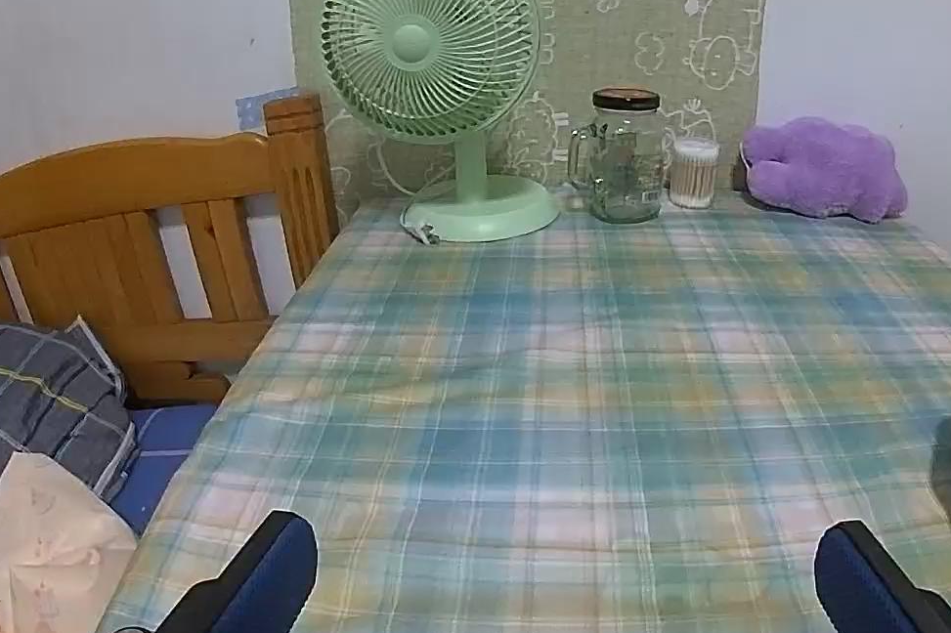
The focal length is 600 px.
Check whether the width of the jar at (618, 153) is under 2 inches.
No

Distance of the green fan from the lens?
18.0 inches

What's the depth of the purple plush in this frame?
26.4 inches

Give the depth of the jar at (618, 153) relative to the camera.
24.1 inches

